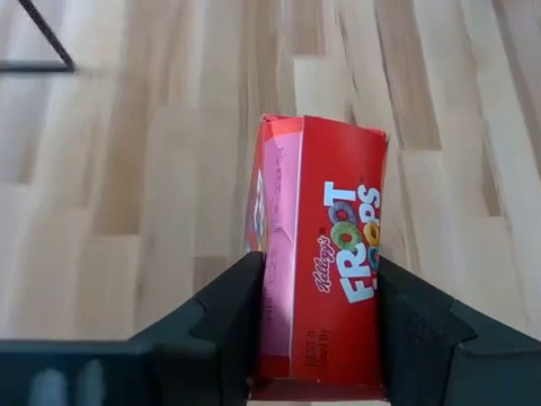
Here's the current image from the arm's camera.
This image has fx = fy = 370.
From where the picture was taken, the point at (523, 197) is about 0.318 m away.
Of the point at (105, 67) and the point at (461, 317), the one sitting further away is the point at (105, 67).
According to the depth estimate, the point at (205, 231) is 0.300 m from the camera.
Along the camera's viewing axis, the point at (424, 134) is 0.335 m out.
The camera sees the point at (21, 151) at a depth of 0.317 m.
